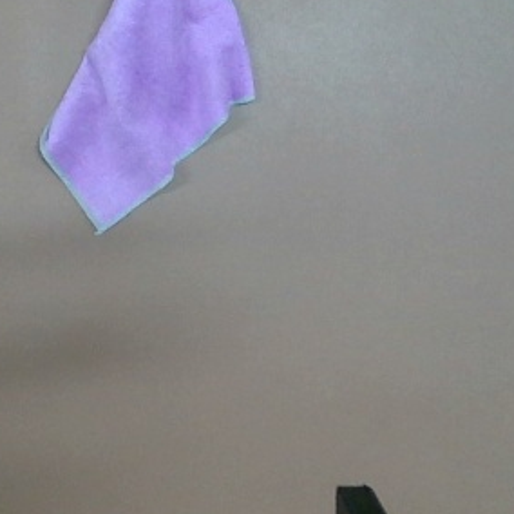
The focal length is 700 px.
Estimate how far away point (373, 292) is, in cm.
62.8
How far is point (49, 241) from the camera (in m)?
0.621
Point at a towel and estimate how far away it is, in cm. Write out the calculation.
Pixel: (165, 69)
Edge pixels: (96, 35), (253, 96)
Size in the image = √((253 − 96)² + (96 − 35)²) = 168 px
Physical size ≈ 14.1 cm
Depth = focal length × physical size ÷ size in the image = 700 × 14.1 ÷ 168 = 58.8 cm
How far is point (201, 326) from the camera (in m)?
0.634
